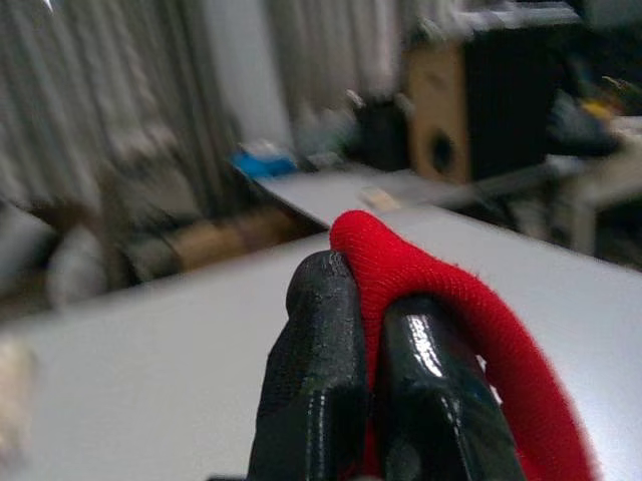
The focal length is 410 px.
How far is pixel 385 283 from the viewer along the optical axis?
6.9cm

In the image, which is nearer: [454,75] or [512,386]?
[512,386]

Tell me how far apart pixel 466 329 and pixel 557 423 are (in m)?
0.03

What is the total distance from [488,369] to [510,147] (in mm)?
955

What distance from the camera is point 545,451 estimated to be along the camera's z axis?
7.5 cm

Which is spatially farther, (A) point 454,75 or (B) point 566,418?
(A) point 454,75

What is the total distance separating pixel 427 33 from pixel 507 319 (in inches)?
39.56

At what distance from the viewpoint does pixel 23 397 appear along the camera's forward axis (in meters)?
0.49

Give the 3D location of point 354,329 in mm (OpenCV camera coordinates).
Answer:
(4, 13, 62)

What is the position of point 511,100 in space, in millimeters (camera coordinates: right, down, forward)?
(405, -307, 885)

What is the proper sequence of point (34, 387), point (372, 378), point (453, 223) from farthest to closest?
point (453, 223) → point (34, 387) → point (372, 378)

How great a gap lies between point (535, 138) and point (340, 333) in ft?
3.35

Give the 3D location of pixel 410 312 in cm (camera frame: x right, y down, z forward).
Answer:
(1.4, 1.2, 6.6)

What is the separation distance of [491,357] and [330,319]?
3.2 cm

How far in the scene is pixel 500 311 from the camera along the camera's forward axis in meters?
0.07

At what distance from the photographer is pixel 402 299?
6.9cm

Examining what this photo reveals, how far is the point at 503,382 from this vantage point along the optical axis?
0.07 meters

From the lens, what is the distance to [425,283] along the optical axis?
0.225 feet

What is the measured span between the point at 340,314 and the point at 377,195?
35.86 inches

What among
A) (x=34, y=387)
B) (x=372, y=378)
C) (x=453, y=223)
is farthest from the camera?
(x=453, y=223)

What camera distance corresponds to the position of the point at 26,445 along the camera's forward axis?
42.1 cm

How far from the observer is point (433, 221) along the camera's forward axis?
2.580 feet
